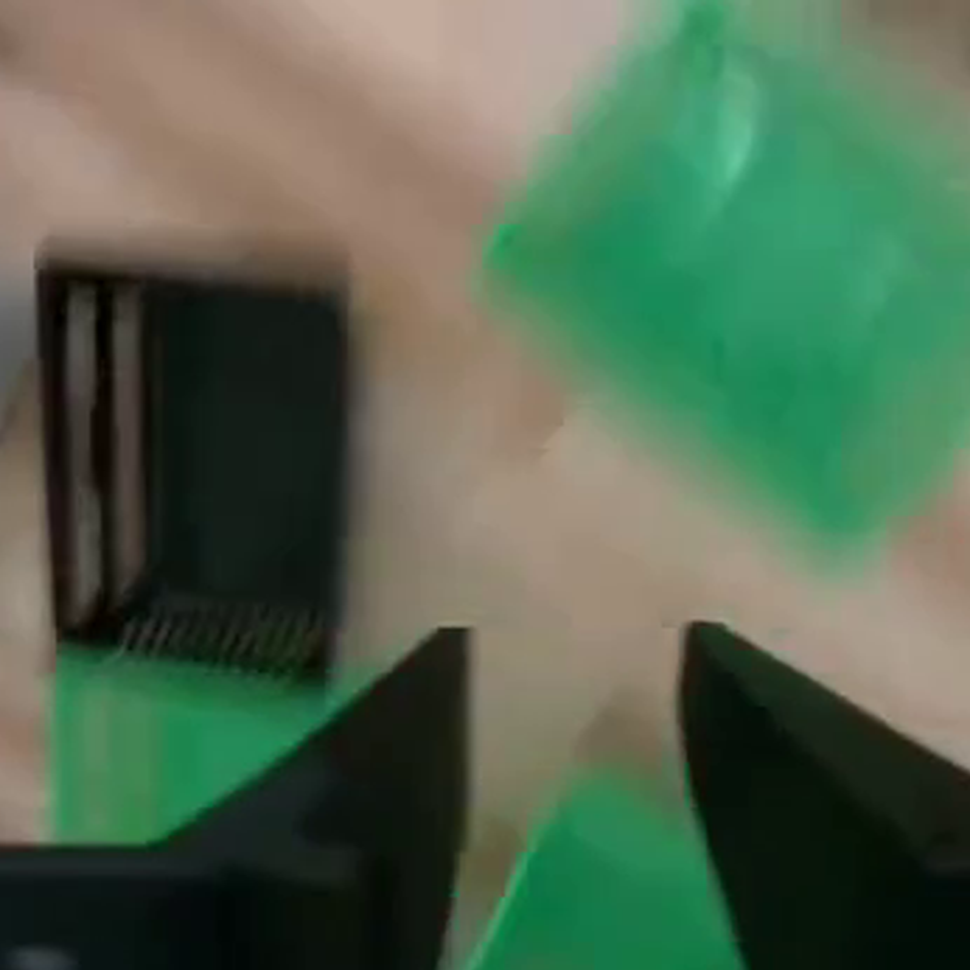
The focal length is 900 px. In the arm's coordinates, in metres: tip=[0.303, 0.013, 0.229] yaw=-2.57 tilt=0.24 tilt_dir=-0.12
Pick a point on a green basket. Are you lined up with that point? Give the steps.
Green basket: at (791, 295)
Spot straight below the gripper: (630, 425)
Offset right in the image ≈ 0.056 m
Offset up in the image ≈ 0.048 m
Image right, in the arm's axes = (cos(yaw), sin(yaw)) = (cos(-2.57), sin(-2.57)) = (-0.841, -0.541)
Image up, in the arm's axes = (-sin(yaw), cos(yaw)) = (0.541, -0.841)
Move = offset right × image right + offset up × image up = 0.056 × (-0.841, -0.541) + 0.048 × (0.541, -0.841) = (-0.021, -0.071) m
Goal = tip + move = (0.303, 0.013) + (-0.021, -0.071) = (0.282, -0.058) m
Distance to move = √((-0.021)² + (-0.071)²) = 0.074 m
Lined up (within 0.02 m)? 0.074 ≥ 0.02, so no
